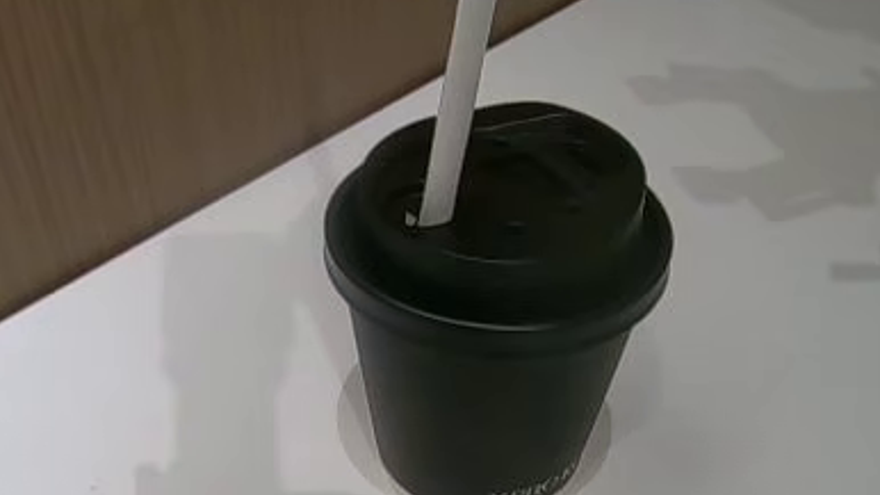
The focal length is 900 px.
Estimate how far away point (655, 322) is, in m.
0.34
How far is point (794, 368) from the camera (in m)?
0.33
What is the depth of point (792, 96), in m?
0.50
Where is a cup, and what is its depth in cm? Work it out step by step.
Pixel: (500, 356)
Endpoints: (357, 350), (670, 259)
Size in pixels = sqrt((670 - 357)^2 + (350 - 259)^2) = 326 px
Physical size ≈ 7.9 cm
Distance from the camera = focal length * physical size / size in pixels = 900 * 7.9 / 326 = 21.8 cm
